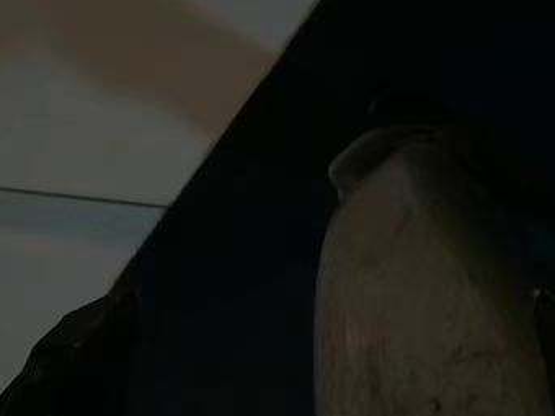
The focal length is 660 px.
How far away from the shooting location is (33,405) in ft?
0.25

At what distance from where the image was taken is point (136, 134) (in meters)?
0.62

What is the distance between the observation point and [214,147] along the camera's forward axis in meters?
0.62

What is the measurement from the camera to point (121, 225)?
2.131 feet

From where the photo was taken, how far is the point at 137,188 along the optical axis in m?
0.64

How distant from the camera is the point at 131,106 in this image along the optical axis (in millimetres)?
618

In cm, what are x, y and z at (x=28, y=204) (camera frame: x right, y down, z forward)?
(-25.1, -0.3, 65.0)

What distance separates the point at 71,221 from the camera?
0.65 metres

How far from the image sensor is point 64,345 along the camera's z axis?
0.09m

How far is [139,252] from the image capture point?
0.66 meters
